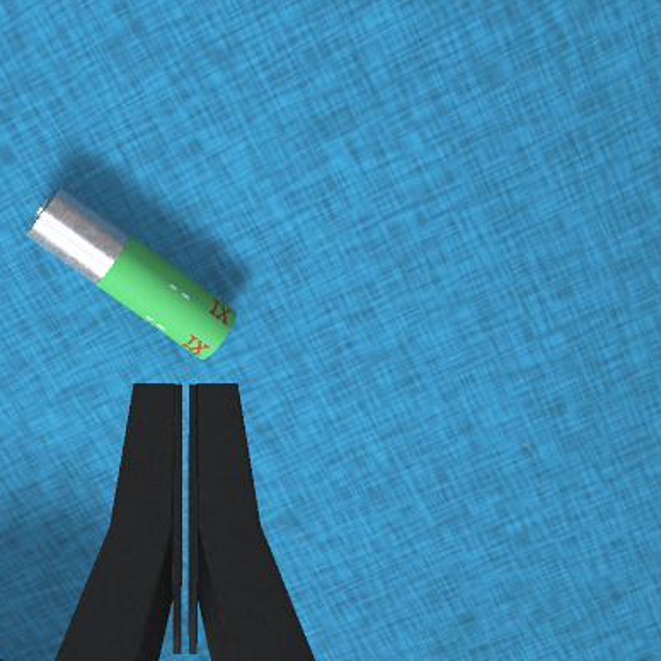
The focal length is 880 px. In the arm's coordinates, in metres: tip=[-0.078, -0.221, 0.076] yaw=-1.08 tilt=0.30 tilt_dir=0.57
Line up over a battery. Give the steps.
Battery: at (132, 273)
Spot straight below the gripper: (195, 235)
Error right in the image ≈ -0.018 m
Error up in the image ≈ -0.006 m
Image right, in the arm's axes = (cos(yaw), sin(yaw)) = (cos(-1.08), sin(-1.08)) = (0.471, -0.882)
Image up, in the arm's axes = (-sin(yaw), cos(yaw)) = (0.882, 0.471)
Move = error right × image right + error up × image up = -0.018 × (0.471, -0.882) + (-0.006) × (0.882, 0.471) = (-0.014, 0.013) m
Target = tip + move = (-0.078, -0.221) + (-0.014, 0.013) = (-0.092, -0.208) m
Distance to move = √((-0.014)² + 0.013²) = 0.019 m
Lined up before the move (within 0.02 m)? 0.019 < 0.02, so yes
